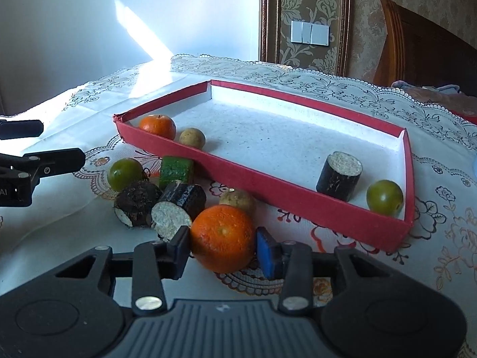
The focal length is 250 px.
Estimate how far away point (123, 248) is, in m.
0.170
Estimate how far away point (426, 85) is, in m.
0.956
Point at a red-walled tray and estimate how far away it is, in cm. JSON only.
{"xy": [301, 129], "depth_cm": 31.8}
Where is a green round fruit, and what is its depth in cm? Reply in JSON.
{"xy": [383, 194], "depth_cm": 17.3}
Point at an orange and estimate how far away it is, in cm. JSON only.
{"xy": [223, 233], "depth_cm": 13.0}
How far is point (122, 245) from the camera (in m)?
0.173
